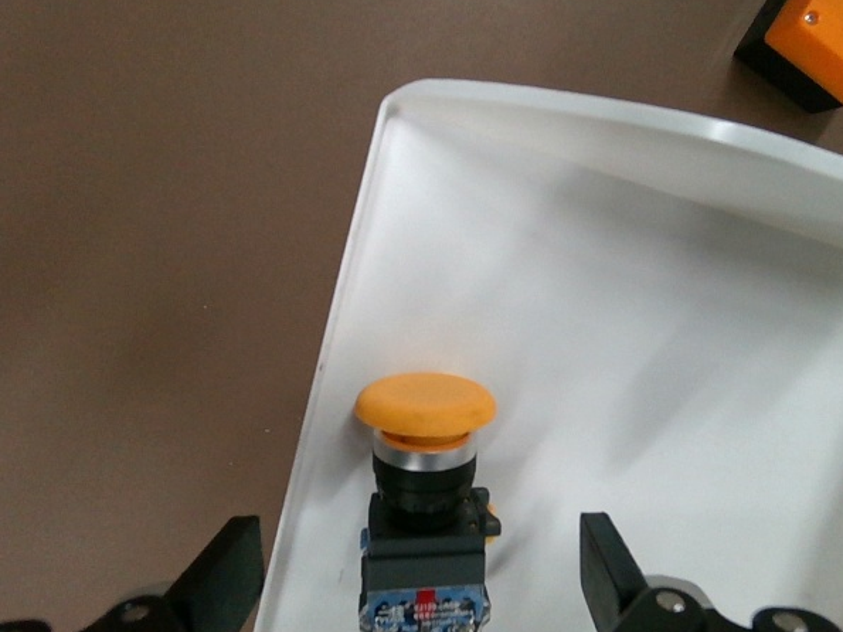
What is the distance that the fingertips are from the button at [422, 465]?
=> Around 3.1 cm
